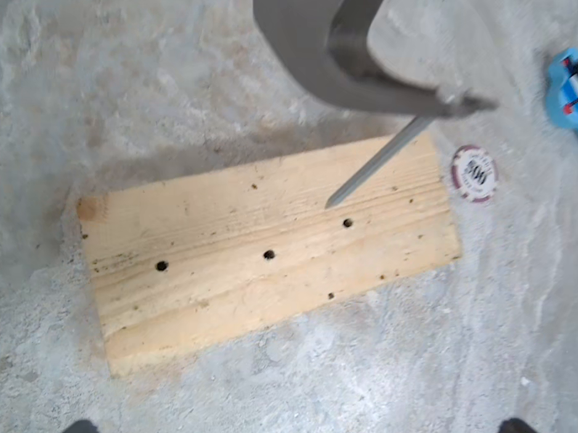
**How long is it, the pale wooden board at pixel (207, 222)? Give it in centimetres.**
about 19.2 centimetres

